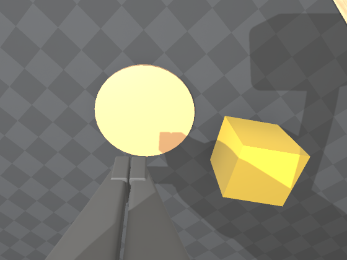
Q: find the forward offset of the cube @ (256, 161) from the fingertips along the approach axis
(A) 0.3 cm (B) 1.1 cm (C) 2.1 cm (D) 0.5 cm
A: C
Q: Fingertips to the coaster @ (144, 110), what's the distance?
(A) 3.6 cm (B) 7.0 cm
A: B
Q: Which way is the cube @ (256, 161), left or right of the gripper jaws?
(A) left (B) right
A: B
